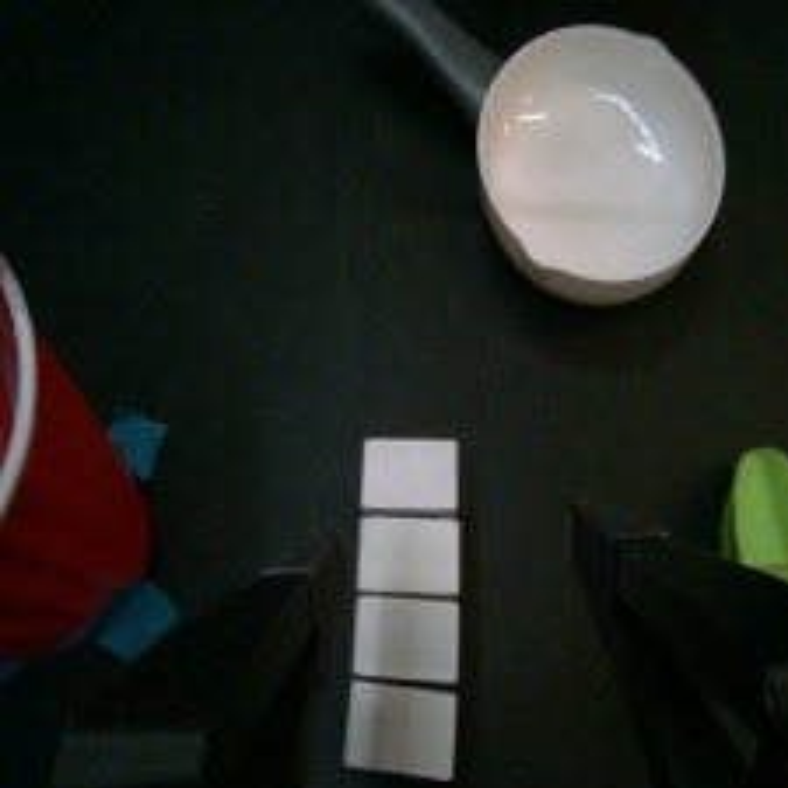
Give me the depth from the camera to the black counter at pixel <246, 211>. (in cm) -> The depth is 27.3 cm.
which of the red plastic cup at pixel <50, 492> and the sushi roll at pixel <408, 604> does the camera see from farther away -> the sushi roll
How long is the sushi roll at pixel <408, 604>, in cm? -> I'd guess 3.6 cm.
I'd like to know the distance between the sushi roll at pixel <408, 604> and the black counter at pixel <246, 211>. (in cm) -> It comes to 17.4 cm.
